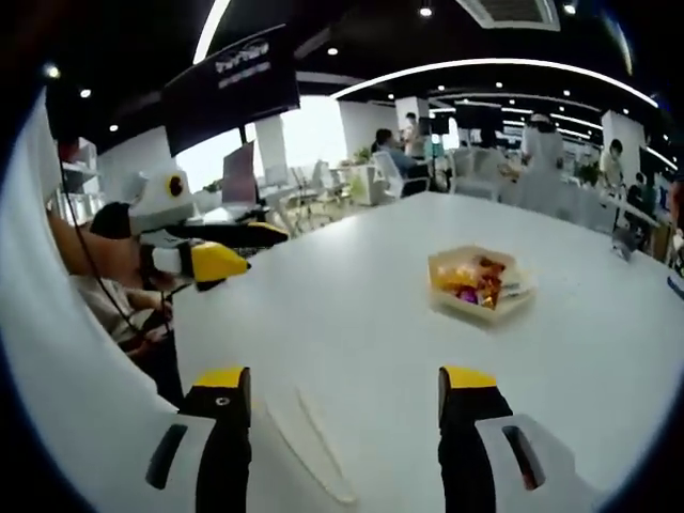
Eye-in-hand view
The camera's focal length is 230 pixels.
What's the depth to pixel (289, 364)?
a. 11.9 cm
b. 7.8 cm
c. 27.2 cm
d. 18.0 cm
c.
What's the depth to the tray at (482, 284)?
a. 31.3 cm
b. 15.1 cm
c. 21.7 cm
a.
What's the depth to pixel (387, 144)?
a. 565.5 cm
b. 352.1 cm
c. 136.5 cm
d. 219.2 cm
d.
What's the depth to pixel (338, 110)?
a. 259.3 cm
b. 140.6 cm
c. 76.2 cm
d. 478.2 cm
d.
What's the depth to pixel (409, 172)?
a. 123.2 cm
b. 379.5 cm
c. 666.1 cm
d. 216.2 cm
d.
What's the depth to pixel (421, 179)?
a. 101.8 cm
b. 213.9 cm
b.
